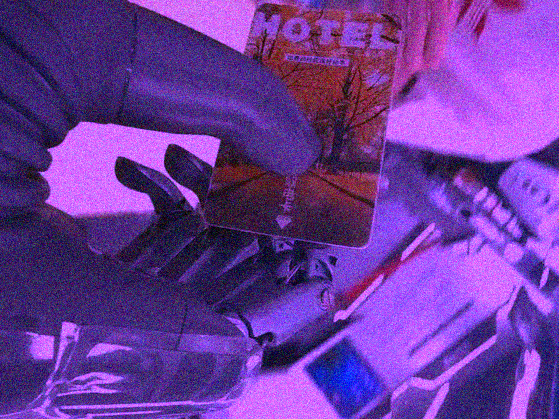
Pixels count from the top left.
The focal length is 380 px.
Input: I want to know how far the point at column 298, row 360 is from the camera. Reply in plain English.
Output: That's 117.1 cm.
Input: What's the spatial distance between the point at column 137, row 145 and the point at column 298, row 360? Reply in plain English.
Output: Close to 88.9 cm.
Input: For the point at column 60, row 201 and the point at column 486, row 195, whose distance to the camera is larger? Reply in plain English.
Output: That would be the point at column 486, row 195.
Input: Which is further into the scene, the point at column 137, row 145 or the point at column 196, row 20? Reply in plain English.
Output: It's the point at column 137, row 145.
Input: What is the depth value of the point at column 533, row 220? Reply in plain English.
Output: Around 170.3 cm.
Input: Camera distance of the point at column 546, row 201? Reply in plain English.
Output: It's about 164.7 cm away.
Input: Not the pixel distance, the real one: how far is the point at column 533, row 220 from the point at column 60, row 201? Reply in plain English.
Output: About 191.2 cm, straight-line.
